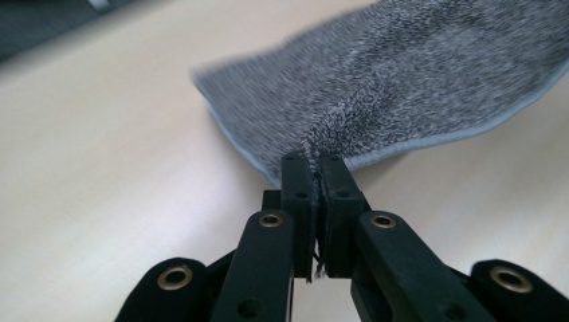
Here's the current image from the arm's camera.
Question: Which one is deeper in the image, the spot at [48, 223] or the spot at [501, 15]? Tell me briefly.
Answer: It would be the spot at [48, 223].

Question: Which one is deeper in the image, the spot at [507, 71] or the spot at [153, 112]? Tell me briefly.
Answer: It would be the spot at [153, 112].

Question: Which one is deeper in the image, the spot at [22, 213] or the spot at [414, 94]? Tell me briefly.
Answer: It would be the spot at [22, 213].

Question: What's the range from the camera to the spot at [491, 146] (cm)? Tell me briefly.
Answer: 26 cm.

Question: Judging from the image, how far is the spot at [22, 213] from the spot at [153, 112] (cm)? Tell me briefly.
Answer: Just about 13 cm.

